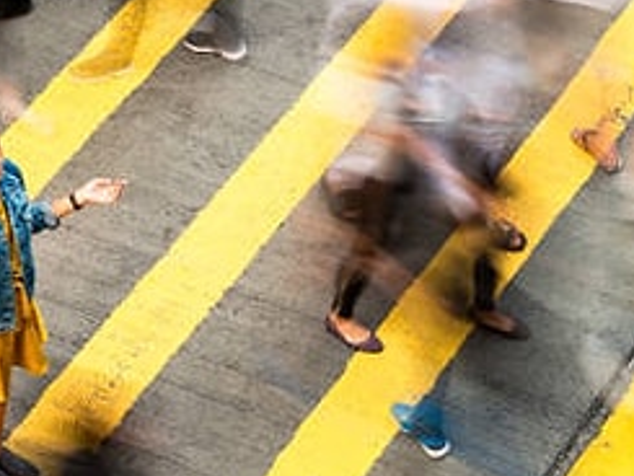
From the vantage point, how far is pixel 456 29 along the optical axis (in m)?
11.9

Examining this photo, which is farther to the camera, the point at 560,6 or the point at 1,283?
the point at 560,6

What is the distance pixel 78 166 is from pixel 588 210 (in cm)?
237

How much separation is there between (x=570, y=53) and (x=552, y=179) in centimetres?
86

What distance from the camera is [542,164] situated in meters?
11.5

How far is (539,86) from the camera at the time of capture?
1186 cm

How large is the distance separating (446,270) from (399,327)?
395 mm

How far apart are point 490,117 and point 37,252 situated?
2194 millimetres

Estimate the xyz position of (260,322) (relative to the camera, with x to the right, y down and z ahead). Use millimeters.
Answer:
(-251, 371, 10836)

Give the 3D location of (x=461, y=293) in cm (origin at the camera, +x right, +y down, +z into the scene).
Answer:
(64, 25, 1092)

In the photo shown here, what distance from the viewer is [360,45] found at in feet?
39.5

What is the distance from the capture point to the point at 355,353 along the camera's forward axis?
1074cm

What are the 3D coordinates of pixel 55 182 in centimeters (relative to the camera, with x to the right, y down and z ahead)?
(-121, -26, 1139)

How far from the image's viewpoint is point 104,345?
1071cm

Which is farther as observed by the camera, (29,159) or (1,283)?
(29,159)

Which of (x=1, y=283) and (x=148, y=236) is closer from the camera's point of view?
(x=1, y=283)

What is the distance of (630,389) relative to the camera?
1063 cm

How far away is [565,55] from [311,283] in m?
1.93

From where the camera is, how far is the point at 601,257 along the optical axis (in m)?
11.1

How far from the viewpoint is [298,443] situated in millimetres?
10371

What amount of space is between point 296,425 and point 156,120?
1952mm
